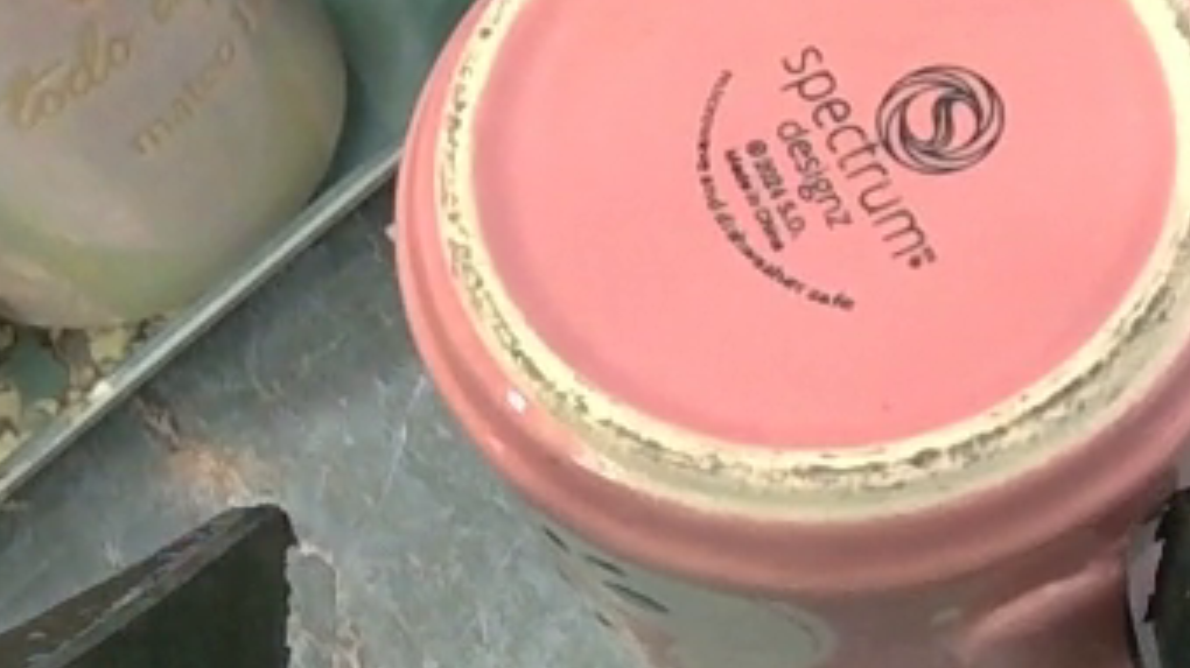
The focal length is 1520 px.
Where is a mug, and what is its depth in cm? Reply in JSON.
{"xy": [838, 166], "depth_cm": 14.2}
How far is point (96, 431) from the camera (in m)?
0.271
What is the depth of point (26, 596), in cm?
25.9
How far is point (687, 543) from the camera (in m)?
0.132
